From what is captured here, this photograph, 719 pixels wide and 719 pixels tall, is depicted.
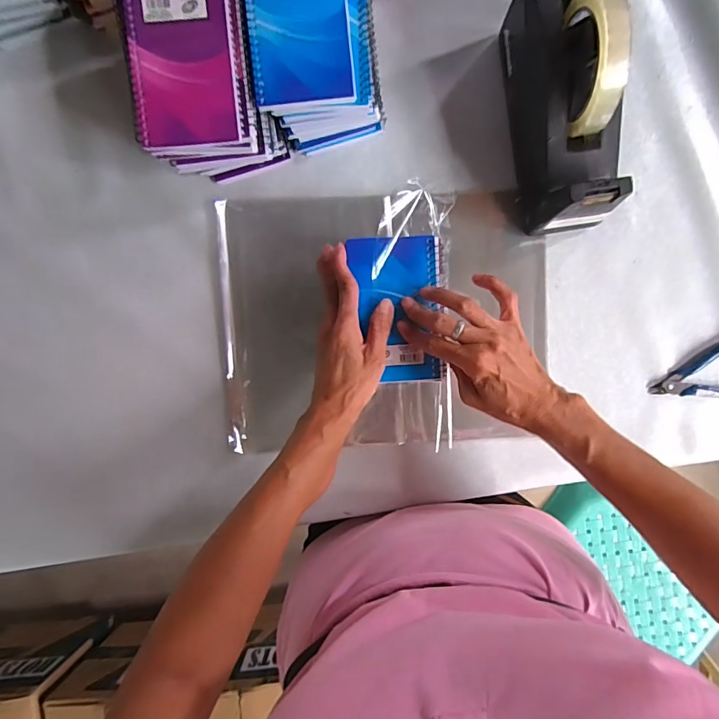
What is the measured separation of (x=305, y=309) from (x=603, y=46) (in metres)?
0.334

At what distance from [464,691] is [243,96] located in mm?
443

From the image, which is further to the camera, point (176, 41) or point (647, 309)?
point (647, 309)

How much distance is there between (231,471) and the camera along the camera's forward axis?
0.492 metres

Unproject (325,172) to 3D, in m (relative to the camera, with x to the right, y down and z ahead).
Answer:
(-0.033, -0.190, 0.484)

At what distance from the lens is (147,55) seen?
39.8 cm

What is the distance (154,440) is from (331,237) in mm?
283

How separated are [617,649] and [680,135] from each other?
509 mm

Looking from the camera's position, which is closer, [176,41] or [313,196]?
[176,41]

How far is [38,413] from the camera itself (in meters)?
0.505

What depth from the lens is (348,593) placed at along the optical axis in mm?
351

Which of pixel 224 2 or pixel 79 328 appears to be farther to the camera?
pixel 79 328

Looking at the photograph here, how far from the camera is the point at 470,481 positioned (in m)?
0.483

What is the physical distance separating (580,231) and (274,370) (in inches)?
13.81

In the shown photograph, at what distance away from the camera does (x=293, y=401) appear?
49.8 cm

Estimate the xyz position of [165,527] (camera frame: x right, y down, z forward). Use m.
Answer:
(-0.200, 0.175, 0.480)

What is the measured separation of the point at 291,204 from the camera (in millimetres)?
484

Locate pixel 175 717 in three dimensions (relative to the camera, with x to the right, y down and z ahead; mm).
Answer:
(-107, 209, 264)

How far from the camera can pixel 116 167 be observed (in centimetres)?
49.0

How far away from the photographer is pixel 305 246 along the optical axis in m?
0.485

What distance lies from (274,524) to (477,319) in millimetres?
231
